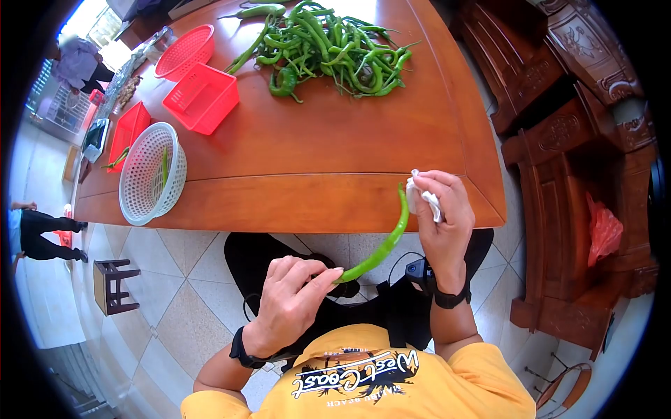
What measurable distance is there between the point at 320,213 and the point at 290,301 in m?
0.136

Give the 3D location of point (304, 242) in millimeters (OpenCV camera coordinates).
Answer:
(-132, 130, 852)

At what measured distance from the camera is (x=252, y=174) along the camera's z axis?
0.308 metres

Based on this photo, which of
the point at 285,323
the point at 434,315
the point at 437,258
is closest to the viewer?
the point at 285,323

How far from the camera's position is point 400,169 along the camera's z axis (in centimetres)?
30.6

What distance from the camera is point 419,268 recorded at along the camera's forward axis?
0.287m

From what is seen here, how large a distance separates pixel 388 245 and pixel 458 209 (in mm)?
86

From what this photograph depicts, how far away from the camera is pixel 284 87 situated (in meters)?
0.303

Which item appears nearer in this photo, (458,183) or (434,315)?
(458,183)

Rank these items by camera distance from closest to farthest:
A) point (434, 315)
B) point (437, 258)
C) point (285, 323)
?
point (285, 323) → point (437, 258) → point (434, 315)

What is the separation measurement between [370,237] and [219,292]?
708 mm

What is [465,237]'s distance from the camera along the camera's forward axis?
19.8 cm

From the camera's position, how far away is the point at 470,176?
0.302m

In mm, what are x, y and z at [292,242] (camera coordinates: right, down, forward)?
(-180, 130, 828)

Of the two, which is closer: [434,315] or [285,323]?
[285,323]

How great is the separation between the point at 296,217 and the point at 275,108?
194 millimetres

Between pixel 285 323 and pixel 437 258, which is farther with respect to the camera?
pixel 437 258

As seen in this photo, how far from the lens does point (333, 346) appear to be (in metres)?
0.333

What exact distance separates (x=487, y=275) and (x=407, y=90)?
3.176ft

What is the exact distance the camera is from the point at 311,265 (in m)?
0.227

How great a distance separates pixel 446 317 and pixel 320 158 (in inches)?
12.97

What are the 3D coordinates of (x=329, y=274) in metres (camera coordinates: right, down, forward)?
(-0.009, 0.072, 0.235)

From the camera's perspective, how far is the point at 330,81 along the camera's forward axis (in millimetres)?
332
